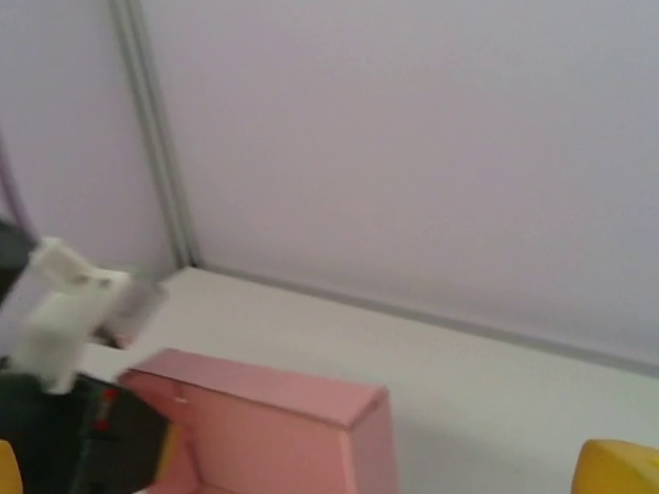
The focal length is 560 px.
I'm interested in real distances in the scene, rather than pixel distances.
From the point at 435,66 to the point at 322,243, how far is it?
30.2 cm

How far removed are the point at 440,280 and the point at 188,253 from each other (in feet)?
1.469

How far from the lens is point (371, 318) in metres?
0.702

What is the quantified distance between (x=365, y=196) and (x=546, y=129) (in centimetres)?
23.5

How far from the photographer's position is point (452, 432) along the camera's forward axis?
516mm

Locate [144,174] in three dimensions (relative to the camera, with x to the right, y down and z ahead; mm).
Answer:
(-291, -114, 867)

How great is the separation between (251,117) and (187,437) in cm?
51.6

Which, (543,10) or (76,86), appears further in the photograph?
(76,86)

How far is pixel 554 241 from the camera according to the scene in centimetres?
60.4

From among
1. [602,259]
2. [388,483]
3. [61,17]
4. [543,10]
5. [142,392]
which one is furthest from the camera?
[61,17]

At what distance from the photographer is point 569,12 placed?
496 mm

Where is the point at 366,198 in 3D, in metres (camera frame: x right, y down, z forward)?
(0.047, -0.061, 0.718)

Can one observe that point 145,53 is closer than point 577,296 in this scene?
No

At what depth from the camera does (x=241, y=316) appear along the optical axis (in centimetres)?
74.2

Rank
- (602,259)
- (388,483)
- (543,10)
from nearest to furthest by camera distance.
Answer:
1. (388,483)
2. (543,10)
3. (602,259)

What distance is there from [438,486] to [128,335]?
0.300 metres

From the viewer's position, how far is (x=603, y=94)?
1.683 ft

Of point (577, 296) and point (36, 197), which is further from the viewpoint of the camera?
point (36, 197)

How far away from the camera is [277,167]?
2.558ft

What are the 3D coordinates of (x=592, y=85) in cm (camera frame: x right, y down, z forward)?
(23.5, -14.5, 51.5)

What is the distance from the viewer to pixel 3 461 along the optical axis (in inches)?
3.43

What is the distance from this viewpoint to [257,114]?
0.754 m

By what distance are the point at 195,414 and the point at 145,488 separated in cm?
4.8
